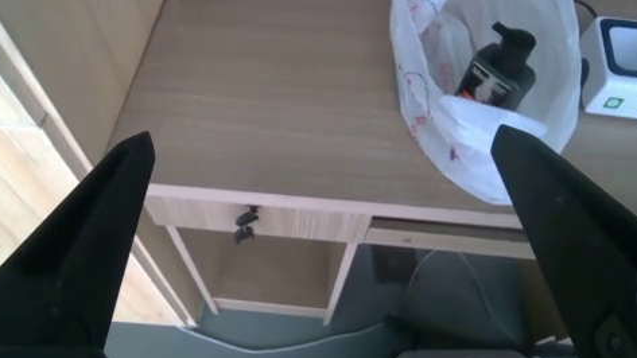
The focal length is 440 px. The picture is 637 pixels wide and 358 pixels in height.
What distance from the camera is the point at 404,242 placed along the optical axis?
63.3 cm

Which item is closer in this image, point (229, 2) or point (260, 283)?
point (229, 2)

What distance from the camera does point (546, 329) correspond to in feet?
3.611

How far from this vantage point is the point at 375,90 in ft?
1.945

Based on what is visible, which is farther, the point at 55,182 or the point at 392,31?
the point at 392,31

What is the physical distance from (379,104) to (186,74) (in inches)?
10.08

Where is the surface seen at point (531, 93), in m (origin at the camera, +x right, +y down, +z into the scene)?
(0.239, -0.097, 0.530)

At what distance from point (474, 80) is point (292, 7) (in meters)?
0.305

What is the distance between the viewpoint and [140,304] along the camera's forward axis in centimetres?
87.5

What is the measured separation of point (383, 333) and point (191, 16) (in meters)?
0.862

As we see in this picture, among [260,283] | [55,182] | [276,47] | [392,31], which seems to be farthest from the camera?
[260,283]

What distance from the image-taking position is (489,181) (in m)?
0.475

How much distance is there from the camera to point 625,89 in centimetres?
56.3

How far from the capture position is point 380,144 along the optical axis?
54.6 centimetres

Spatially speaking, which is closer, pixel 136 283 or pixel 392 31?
pixel 392 31

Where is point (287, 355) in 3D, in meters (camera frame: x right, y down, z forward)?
(-0.078, 0.425, 1.091)

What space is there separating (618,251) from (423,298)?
115.9 centimetres

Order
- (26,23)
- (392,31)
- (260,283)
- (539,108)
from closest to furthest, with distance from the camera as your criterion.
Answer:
(26,23), (539,108), (392,31), (260,283)

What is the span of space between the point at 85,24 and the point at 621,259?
0.485 m

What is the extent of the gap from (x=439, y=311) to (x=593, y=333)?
3.769 feet

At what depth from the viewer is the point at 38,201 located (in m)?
0.512

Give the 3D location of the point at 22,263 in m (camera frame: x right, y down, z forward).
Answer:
(-0.055, 0.016, 0.079)

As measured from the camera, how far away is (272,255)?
3.598 ft
